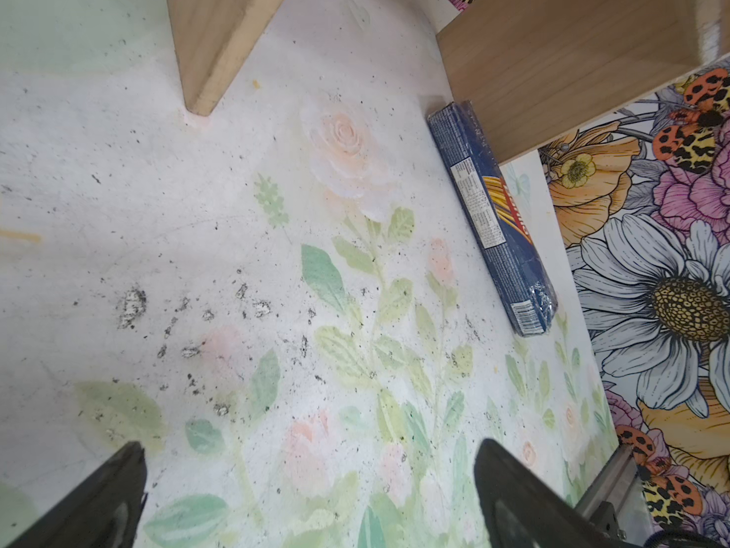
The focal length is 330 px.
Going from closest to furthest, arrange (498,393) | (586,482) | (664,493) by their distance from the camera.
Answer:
(498,393) → (586,482) → (664,493)

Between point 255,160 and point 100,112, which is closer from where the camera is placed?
point 100,112

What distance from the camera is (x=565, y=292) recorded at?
634 millimetres

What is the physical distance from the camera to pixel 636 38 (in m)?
0.360

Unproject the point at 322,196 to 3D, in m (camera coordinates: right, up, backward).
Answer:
(-0.034, 0.055, -0.252)

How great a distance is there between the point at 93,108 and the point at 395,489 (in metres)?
0.283

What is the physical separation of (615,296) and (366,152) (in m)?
0.620

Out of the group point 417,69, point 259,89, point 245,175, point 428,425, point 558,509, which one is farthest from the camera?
point 417,69

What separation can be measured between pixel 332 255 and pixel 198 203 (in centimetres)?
10.0

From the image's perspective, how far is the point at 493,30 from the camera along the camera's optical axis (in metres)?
0.443

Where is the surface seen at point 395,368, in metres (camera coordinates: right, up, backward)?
(0.022, -0.069, -0.269)

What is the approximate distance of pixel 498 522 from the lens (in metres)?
0.093

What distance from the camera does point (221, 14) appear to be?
14.9 cm

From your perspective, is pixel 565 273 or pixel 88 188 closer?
pixel 88 188

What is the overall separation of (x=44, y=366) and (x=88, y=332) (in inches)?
0.73

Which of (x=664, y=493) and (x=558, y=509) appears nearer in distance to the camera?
(x=558, y=509)

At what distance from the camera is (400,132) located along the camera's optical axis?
0.357 meters

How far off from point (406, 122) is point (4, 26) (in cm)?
32.5

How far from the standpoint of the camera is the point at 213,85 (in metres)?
0.170

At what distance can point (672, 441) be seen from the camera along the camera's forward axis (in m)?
0.655

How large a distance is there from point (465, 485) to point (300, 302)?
212 mm

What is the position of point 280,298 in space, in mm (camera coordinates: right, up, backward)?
(-54, -14, -204)

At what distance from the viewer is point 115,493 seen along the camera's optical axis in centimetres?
7.1
